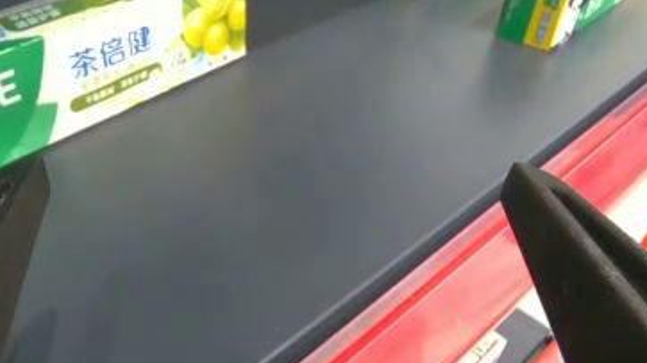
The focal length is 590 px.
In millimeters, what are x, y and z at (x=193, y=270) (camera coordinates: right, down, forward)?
(-47, 32, 207)

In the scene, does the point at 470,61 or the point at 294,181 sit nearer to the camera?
the point at 294,181

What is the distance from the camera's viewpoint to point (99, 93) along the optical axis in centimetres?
26.1

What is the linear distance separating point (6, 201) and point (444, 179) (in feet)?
0.640

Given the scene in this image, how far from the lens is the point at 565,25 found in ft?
1.189

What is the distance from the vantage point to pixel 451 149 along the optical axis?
0.279 meters

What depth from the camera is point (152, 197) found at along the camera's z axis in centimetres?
23.3

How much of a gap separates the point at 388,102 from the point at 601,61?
0.440 feet

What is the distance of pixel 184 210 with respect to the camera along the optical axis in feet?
0.754

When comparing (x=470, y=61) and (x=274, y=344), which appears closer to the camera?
(x=274, y=344)

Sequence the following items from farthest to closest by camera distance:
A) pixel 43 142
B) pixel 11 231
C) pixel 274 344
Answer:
1. pixel 43 142
2. pixel 274 344
3. pixel 11 231

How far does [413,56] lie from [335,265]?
0.172 meters

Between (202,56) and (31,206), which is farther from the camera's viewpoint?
(202,56)

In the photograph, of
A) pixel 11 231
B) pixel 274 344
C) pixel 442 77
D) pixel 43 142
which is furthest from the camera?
pixel 442 77

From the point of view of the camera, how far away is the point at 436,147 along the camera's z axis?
27.9 centimetres

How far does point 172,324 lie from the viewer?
0.616ft

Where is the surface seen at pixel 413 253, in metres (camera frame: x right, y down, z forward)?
(0.033, 0.027, 0.225)

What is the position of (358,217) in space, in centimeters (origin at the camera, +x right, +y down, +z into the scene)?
(1.3, 1.4, 23.8)

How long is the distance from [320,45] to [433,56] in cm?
6.4

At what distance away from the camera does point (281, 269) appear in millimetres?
212

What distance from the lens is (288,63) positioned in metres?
0.326

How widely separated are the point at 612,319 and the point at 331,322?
111mm

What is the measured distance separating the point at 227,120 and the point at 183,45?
0.153 feet
